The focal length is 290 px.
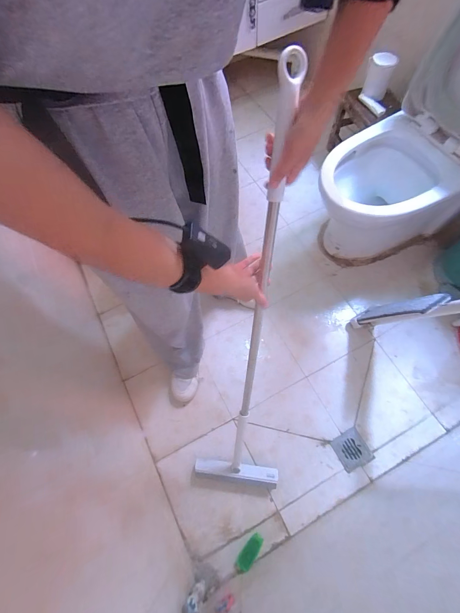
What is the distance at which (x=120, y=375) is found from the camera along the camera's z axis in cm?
107.1

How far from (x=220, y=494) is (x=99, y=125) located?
3.302 ft

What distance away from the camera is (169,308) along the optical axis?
72.9cm

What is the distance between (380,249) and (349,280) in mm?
171

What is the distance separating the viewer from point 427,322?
3.448 ft

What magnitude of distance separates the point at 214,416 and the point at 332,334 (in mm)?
523

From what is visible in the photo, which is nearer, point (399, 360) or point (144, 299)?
point (144, 299)

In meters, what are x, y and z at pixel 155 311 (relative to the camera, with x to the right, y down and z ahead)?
(-0.186, 0.013, 0.724)

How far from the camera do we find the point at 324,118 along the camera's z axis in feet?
1.24

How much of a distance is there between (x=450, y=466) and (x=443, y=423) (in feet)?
0.79

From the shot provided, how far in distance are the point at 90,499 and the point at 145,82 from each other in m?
0.68

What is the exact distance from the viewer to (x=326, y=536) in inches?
30.13

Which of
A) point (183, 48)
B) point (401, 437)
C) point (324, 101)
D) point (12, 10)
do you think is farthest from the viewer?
point (401, 437)

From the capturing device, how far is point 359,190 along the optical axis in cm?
114.3

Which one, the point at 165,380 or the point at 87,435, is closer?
the point at 87,435

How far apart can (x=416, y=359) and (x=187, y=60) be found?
1.11 m

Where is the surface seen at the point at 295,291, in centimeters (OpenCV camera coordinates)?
(26.0, -6.1, 115.5)

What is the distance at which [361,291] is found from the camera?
1169mm

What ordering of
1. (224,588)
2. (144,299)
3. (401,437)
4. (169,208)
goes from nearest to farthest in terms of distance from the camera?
1. (169,208)
2. (144,299)
3. (224,588)
4. (401,437)

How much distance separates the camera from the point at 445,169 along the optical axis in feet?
2.93

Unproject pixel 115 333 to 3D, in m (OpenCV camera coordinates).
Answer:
(-0.453, 0.108, 1.152)

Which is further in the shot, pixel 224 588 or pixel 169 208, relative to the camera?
pixel 224 588

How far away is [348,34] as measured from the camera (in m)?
0.33
